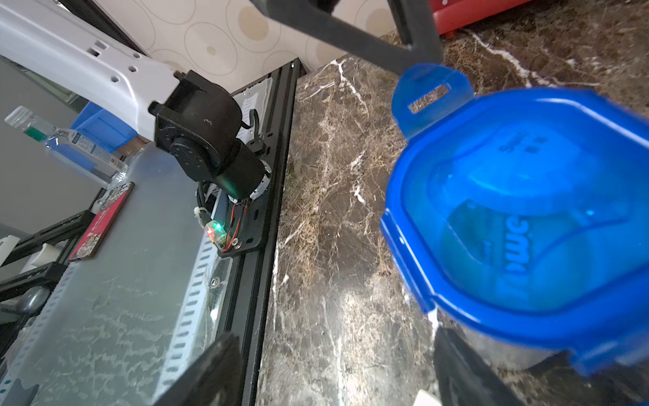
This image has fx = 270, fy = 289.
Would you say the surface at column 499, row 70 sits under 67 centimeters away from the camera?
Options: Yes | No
Yes
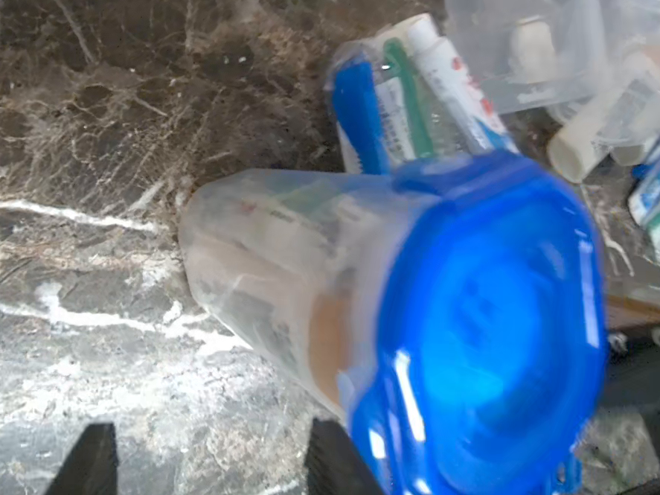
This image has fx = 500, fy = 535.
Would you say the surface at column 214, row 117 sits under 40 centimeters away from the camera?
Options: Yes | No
Yes
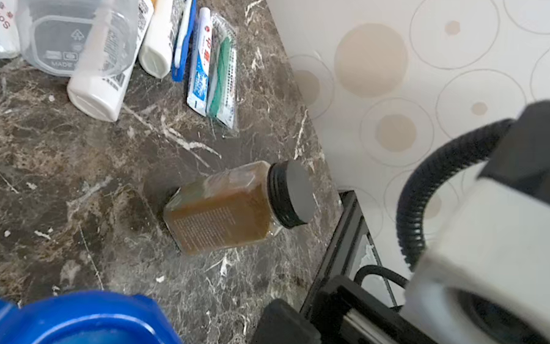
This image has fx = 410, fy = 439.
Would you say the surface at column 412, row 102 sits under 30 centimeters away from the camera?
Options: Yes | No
No
